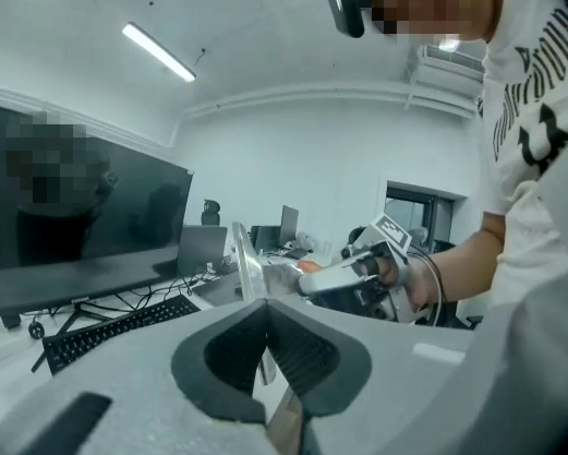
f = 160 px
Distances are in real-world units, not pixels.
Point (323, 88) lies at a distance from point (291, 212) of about 1.72 m.
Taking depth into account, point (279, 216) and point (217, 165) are 1.59 m apart.
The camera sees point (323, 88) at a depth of 1.76 m.
